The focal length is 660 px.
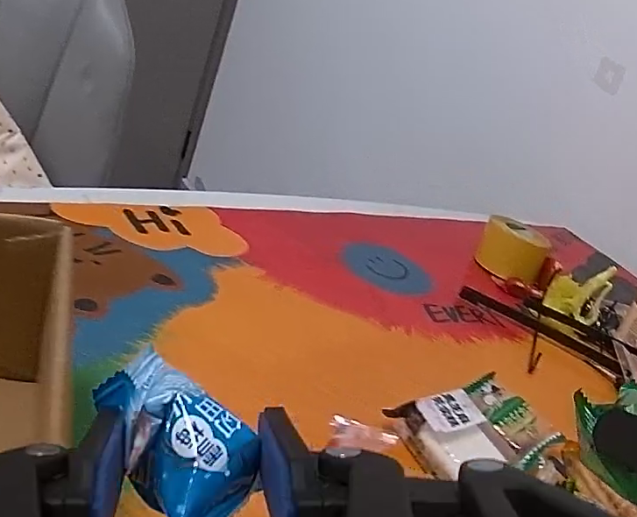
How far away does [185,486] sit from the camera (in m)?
0.128

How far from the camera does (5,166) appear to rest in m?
0.927

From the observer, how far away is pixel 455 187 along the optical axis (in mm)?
1323

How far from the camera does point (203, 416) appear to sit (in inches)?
5.42

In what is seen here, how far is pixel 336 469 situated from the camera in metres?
0.109

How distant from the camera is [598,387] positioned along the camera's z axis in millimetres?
576

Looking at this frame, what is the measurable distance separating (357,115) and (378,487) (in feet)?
4.998

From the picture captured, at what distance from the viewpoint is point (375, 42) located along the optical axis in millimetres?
1509

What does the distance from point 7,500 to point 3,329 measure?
246 mm

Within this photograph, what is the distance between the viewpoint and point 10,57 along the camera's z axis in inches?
37.55

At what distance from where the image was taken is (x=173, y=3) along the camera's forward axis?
1.928 m

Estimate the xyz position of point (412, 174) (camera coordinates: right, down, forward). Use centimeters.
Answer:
(20.8, -18.2, 142.3)

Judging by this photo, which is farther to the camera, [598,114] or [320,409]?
[598,114]

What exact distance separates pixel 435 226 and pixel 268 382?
0.435 metres

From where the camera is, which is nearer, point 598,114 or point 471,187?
point 598,114

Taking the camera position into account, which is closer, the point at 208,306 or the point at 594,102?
the point at 208,306

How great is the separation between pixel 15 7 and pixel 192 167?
131.6 centimetres

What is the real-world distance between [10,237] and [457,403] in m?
0.287

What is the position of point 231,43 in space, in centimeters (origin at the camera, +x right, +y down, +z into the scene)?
(-26.7, -70.4, 204.8)

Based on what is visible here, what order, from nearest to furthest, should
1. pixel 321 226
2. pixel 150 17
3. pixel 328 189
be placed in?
pixel 321 226, pixel 328 189, pixel 150 17

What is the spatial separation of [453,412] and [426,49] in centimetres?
113.4

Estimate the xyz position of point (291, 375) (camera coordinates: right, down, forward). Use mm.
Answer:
(-17, 77, 429)

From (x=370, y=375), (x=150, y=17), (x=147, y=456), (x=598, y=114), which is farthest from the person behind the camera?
(x=150, y=17)
